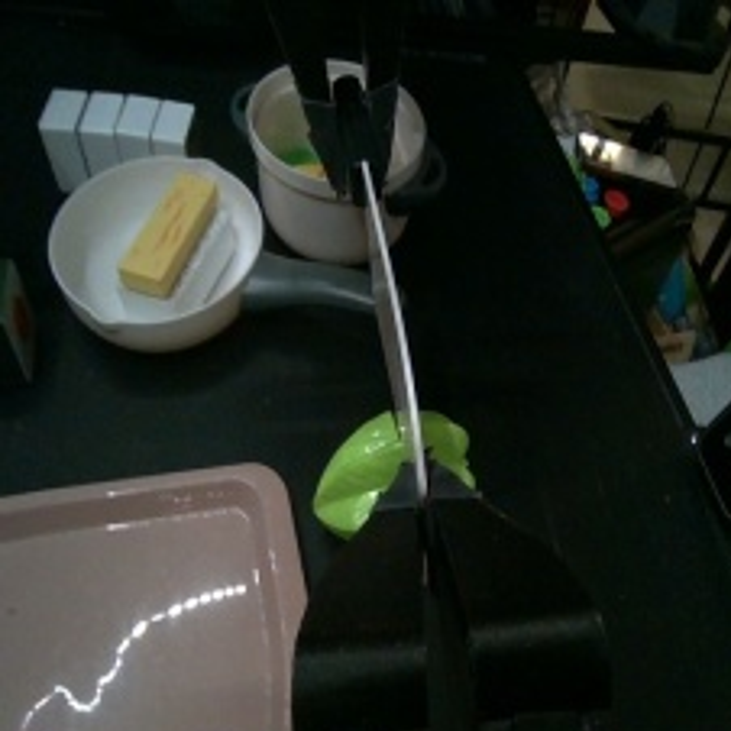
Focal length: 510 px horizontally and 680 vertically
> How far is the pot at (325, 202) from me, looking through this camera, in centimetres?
30.5 cm.
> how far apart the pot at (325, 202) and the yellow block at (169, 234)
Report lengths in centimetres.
8.9 cm.
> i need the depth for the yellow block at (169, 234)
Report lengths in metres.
0.287 m.
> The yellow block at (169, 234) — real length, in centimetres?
7.4 cm.
